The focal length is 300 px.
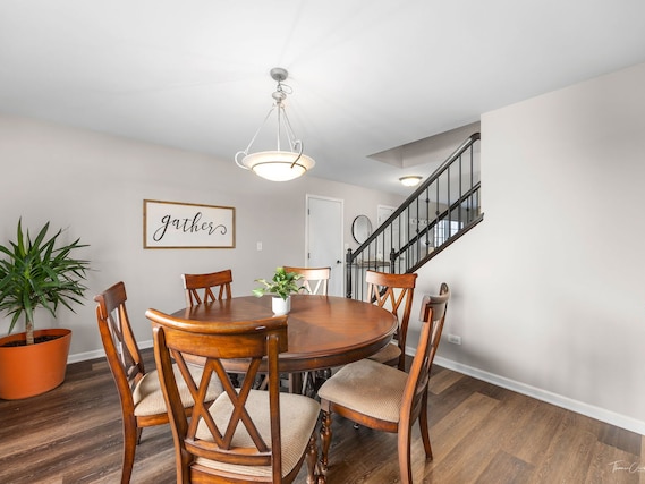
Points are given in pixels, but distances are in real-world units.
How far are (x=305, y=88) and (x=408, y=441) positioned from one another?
2.20 meters

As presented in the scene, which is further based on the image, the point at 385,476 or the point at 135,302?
the point at 135,302

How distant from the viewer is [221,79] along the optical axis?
2.01m

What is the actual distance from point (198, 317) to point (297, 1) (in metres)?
1.70

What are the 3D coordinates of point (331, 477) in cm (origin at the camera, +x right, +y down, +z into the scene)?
(4, 117, 149)

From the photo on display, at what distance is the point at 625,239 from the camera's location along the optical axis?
202 centimetres

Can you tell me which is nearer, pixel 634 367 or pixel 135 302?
pixel 634 367

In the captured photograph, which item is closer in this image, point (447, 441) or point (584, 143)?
point (447, 441)

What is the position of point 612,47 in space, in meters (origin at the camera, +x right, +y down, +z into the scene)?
(1.66, -1.12, 1.79)

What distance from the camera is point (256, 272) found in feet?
13.3

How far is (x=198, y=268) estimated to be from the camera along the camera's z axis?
3520 millimetres

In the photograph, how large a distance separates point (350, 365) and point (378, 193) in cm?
467

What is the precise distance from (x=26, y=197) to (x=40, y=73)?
1251 mm

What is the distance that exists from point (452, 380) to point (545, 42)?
2442mm

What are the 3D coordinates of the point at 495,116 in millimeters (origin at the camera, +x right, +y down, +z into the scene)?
(1437, -1051, 2561)

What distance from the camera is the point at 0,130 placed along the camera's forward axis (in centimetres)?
241

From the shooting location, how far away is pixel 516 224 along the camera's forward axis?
96.3 inches

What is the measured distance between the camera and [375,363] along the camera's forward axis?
1714 mm

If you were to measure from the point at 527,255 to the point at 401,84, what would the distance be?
5.29ft

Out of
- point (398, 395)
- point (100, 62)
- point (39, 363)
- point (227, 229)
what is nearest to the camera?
point (398, 395)

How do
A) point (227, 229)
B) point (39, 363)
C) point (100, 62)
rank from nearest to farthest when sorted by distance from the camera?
point (100, 62)
point (39, 363)
point (227, 229)

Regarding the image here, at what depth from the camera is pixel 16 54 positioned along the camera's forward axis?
167 cm

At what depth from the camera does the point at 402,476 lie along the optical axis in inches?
51.9
